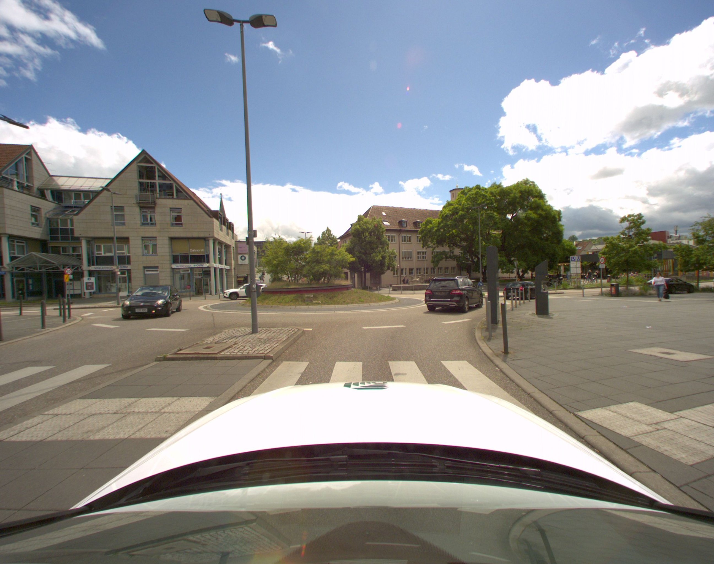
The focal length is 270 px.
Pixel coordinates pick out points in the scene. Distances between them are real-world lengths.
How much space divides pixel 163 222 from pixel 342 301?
26.9m

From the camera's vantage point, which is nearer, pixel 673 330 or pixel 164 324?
pixel 673 330

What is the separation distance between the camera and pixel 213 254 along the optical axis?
3443cm

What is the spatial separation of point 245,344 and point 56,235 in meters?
40.6

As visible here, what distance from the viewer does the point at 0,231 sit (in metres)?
25.5

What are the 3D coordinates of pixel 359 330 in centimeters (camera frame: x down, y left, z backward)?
(154, 9, -839)

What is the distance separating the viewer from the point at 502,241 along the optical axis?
44.3 metres

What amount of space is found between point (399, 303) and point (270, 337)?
12688 mm

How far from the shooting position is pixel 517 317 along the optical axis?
10.1m

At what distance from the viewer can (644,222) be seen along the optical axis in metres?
22.0

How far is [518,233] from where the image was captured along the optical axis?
38.0 meters

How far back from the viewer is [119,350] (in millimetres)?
6179

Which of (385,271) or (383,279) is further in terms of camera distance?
(383,279)

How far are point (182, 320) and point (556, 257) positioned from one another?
159ft

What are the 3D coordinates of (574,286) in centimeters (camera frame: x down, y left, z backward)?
(77, -2639, -3319)

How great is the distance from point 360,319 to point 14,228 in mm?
38128

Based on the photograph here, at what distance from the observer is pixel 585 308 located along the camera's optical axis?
42.5 feet

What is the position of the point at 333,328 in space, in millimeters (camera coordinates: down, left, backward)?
(1541, 908, -8702)

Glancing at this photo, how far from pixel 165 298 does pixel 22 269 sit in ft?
93.8

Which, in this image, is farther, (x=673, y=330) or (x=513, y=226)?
(x=513, y=226)

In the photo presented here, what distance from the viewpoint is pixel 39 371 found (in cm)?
489

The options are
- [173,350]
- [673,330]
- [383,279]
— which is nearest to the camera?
[173,350]

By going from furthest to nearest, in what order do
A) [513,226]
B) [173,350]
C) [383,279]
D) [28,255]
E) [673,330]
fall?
[383,279]
[513,226]
[28,255]
[673,330]
[173,350]
